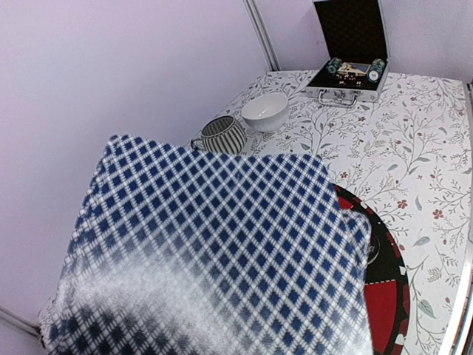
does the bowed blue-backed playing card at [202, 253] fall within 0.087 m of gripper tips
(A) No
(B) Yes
(B) Yes
